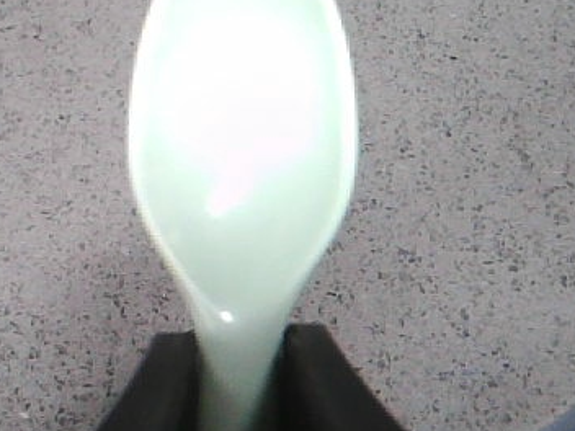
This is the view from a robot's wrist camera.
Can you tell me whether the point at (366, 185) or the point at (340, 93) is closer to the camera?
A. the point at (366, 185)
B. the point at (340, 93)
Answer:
B
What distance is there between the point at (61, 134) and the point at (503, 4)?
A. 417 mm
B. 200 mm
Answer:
B
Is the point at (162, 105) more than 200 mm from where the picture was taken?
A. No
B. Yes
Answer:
A
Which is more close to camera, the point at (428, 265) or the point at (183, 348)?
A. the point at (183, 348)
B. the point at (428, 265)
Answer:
A
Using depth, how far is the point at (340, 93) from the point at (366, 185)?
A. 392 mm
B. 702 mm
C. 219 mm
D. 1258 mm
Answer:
C
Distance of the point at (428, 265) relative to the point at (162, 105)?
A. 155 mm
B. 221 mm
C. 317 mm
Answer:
B
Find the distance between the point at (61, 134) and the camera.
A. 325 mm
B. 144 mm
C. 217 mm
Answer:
A
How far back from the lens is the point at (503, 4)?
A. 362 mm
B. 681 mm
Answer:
A
